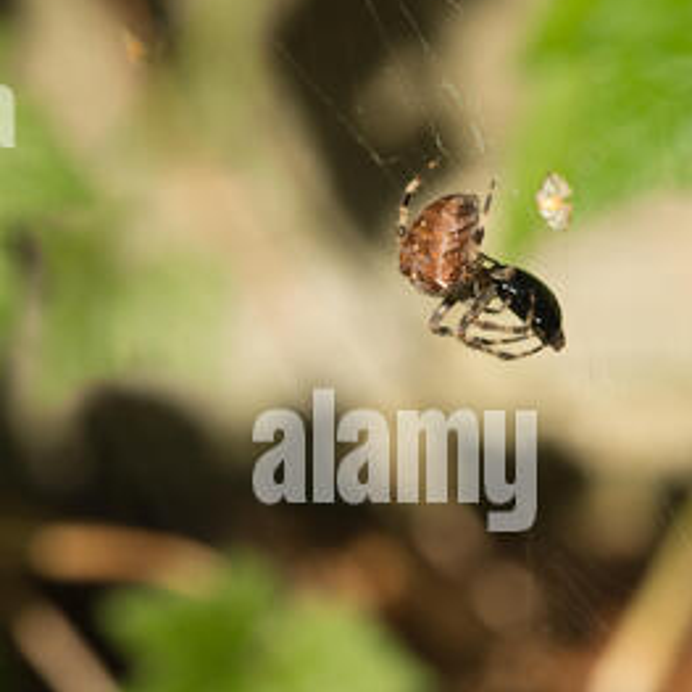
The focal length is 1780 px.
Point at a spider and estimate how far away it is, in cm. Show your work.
Location: (474, 277)
Edges: (403, 193), (538, 351)
Size in pixels = sqrt((538 - 403)**2 + (351 - 193)**2) = 208 px
Physical size ~ 2.0 cm
Distance from the camera = focal length * physical size / size in pixels = 1780 * 2.0 / 208 = 17.1 cm
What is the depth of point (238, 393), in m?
0.31
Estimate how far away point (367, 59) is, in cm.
22.7
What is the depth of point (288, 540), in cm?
30.9
